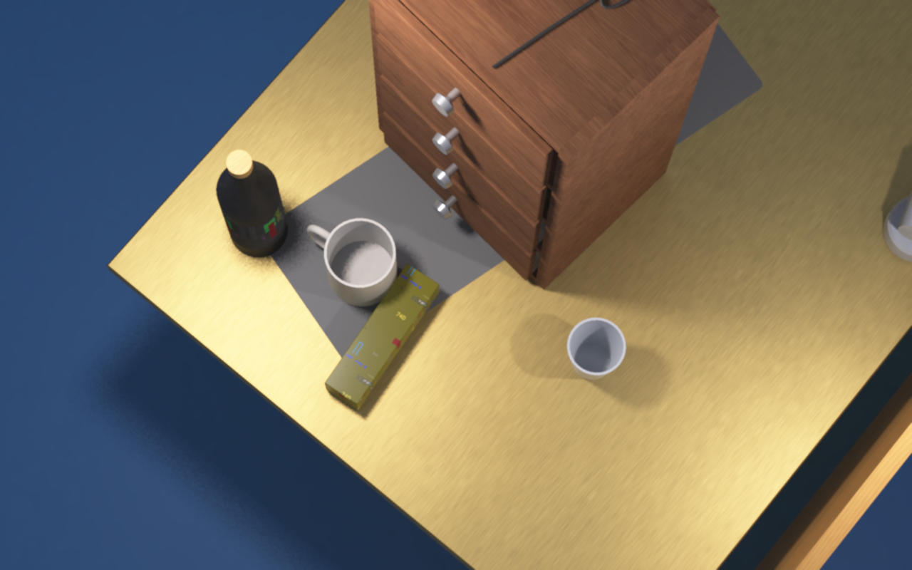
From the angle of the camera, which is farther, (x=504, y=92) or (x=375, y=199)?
(x=375, y=199)

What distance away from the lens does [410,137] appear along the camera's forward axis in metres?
2.81

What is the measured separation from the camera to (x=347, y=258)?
291.1cm

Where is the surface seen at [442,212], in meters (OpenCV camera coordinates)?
(-0.018, -0.091, 2.838)

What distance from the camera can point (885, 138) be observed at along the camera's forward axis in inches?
116.54

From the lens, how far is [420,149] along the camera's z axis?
2.81 meters

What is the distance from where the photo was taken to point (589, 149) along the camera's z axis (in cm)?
239.0

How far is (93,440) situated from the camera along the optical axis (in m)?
3.47

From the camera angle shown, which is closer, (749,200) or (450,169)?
(450,169)

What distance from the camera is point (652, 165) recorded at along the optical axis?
2813 millimetres

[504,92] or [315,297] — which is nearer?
[504,92]

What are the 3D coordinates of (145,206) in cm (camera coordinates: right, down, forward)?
(-49.3, -12.4, 356.2)

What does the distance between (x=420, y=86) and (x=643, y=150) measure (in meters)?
0.29

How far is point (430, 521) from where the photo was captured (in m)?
2.83

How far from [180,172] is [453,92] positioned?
4.000ft

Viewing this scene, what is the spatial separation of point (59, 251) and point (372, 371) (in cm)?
89.2

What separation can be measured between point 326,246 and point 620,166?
16.12 inches
